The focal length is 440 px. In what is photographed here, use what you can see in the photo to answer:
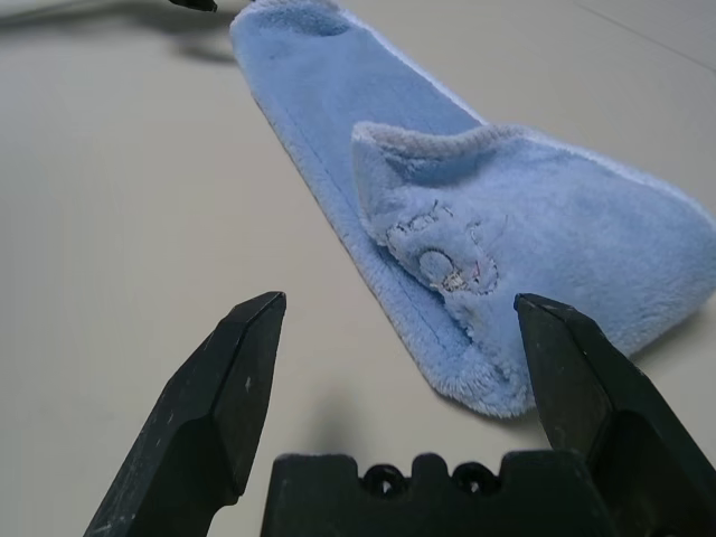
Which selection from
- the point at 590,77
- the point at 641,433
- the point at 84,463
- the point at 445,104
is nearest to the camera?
the point at 641,433

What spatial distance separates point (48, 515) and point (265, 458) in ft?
0.22

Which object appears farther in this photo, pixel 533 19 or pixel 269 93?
pixel 533 19

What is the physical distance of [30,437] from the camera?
15.3cm

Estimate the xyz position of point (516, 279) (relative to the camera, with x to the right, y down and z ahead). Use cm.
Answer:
(5.3, 0.3, 14.2)

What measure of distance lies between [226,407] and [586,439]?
68 mm

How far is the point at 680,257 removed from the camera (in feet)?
0.49

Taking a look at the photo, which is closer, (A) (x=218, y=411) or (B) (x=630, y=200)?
(A) (x=218, y=411)

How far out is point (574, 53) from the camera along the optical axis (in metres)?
0.38

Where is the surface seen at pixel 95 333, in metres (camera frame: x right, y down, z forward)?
(-0.106, 0.026, 0.180)

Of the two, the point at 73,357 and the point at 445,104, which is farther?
the point at 445,104

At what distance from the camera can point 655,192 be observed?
164 mm

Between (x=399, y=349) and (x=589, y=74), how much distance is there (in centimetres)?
31.3

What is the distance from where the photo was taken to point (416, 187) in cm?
18.0

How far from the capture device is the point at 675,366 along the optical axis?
183 mm

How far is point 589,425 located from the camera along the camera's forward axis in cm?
8.3

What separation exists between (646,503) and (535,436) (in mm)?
93

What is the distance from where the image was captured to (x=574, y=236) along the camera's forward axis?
14.9 centimetres

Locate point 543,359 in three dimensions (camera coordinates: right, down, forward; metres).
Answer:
(0.045, 0.021, 0.104)

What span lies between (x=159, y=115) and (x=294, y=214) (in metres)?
0.13

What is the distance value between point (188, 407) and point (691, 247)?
0.547 ft

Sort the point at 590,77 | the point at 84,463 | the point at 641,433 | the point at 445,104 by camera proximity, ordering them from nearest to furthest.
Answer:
the point at 641,433, the point at 84,463, the point at 445,104, the point at 590,77

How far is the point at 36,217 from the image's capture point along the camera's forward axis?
0.22 meters
